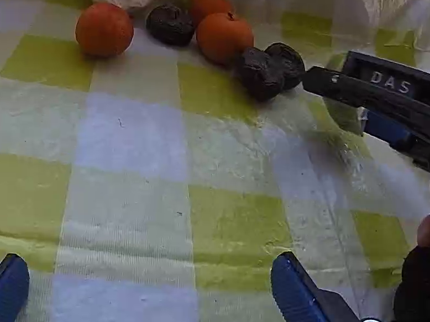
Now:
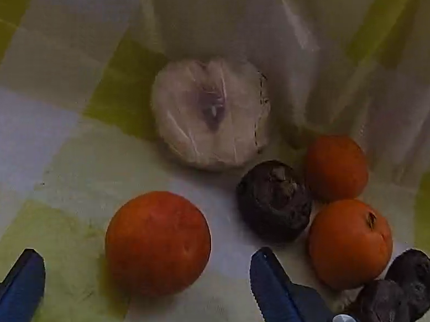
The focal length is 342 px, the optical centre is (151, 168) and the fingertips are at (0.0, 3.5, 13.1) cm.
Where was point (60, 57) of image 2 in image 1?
out of view
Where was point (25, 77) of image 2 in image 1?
out of view
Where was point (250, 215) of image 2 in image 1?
[158, 34]
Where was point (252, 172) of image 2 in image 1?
[153, 11]
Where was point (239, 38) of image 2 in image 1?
out of view
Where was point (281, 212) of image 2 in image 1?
[173, 23]
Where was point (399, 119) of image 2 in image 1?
out of view
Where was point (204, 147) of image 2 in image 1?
[122, 2]
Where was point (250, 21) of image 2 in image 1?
out of view
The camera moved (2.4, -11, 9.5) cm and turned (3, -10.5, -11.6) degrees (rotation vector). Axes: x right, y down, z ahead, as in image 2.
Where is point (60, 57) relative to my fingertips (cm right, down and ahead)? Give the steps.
In image 1: out of view, so can't triangulate
Depth by eye: about 18.1 cm
Right of the camera: about -5.1 cm
Down from the camera: about -6.2 cm
From the fingertips = (right, down, depth) - fingertips = (-5.1, -6.2, 18.1) - (0.0, 3.5, 13.1) = (-5.1, -9.7, 5.0) cm
If I closed now, would that point be between the fingertips? no
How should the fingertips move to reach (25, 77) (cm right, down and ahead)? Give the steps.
In image 1: out of view, so can't triangulate
Depth by eye: about 17.9 cm
Right of the camera: about -7.1 cm
Down from the camera: about -5.1 cm
From the fingertips = (right, down, depth) - fingertips = (-7.1, -5.1, 17.9) - (0.0, 3.5, 13.1) = (-7.1, -8.6, 4.8) cm
If I closed now, would that point be between the fingertips? no
